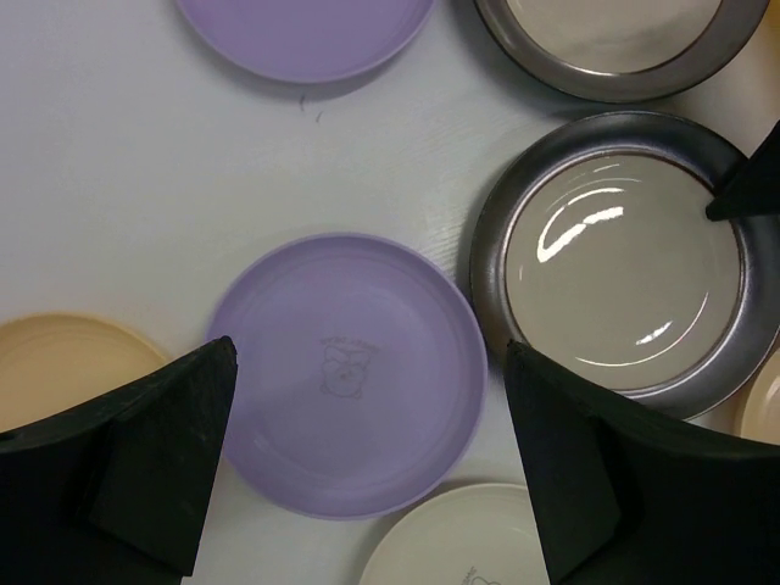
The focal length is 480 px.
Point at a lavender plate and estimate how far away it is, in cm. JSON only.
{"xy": [358, 341], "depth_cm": 34.8}
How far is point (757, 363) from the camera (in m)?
0.337
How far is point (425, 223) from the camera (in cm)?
35.4
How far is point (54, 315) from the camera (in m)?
0.327
